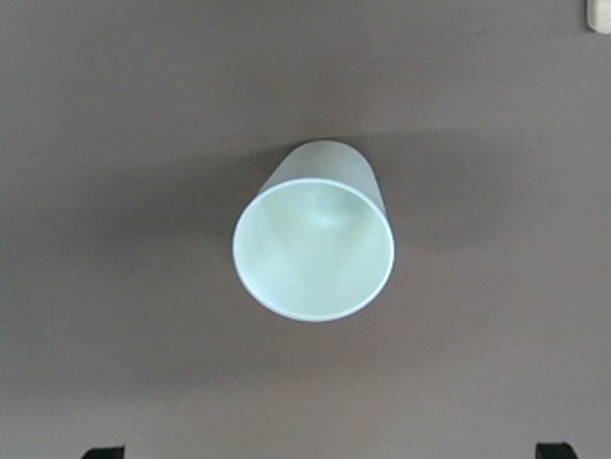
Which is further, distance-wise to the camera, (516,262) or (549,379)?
(549,379)

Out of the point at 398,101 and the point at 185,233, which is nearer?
the point at 398,101

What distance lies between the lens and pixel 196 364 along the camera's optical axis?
475mm

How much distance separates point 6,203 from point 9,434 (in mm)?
185

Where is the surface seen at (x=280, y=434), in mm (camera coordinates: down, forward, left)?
(144, 496, 16)

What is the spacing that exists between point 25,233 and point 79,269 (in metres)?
0.038

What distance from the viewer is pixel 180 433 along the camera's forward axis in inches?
19.82

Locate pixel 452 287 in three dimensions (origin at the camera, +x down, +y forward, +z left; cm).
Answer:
(3.6, 42.8, -9.2)

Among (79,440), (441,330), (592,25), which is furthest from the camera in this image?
(79,440)

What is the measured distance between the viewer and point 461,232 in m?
0.410

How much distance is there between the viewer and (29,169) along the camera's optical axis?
420 mm

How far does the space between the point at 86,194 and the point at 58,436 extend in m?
0.196

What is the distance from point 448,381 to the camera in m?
0.461

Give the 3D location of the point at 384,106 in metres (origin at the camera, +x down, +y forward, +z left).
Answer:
(-0.068, 0.380, -0.044)

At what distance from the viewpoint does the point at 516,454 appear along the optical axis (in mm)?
485

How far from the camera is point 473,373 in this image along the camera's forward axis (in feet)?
1.497

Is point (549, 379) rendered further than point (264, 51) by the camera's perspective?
Yes

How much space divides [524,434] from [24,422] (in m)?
0.351

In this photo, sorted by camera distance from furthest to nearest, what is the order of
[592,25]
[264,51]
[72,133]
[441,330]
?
[441,330] > [72,133] > [264,51] > [592,25]

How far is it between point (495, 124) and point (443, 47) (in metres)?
0.053

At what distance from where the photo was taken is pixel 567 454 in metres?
0.137

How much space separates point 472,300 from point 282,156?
14.9cm

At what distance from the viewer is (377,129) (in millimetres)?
387
